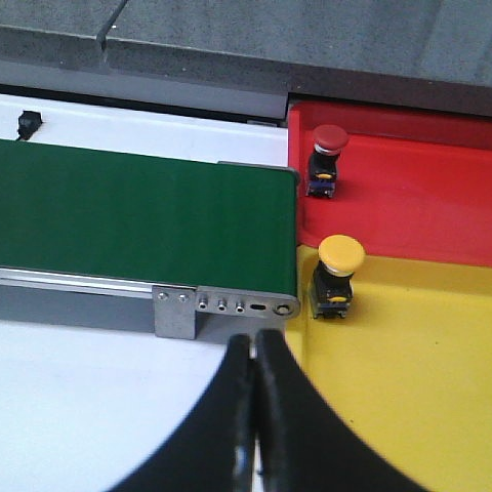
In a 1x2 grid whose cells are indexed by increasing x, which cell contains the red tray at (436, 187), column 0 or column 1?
Column 1
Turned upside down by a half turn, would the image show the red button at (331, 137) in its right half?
No
